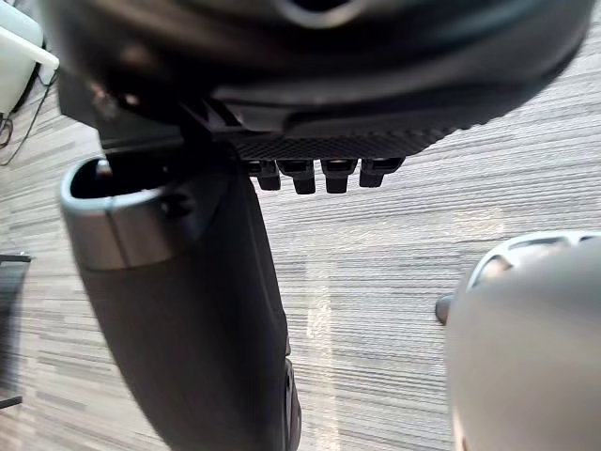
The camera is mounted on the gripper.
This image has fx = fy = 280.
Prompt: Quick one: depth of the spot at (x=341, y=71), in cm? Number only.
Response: 4.4

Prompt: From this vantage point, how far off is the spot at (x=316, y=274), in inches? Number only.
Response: 24.6

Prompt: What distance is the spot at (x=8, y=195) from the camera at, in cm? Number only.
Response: 120.8

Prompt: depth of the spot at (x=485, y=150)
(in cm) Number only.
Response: 53.3

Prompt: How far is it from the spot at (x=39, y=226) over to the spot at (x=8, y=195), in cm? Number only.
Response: 34.1

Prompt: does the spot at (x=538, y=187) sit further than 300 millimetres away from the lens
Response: Yes.

